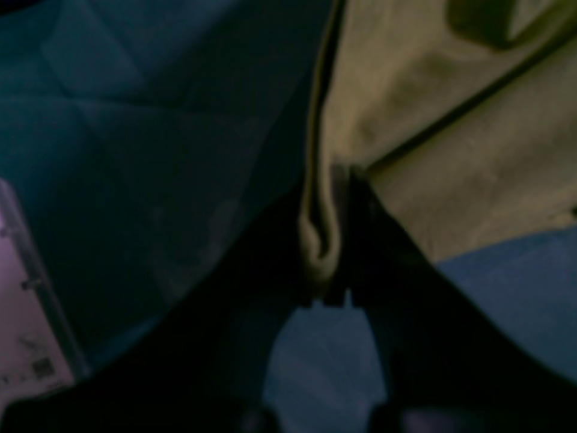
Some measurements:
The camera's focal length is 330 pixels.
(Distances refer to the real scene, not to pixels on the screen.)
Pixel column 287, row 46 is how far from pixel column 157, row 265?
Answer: About 122 millimetres.
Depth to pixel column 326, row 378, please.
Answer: About 163 millimetres.
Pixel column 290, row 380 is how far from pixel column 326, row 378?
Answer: About 18 millimetres.
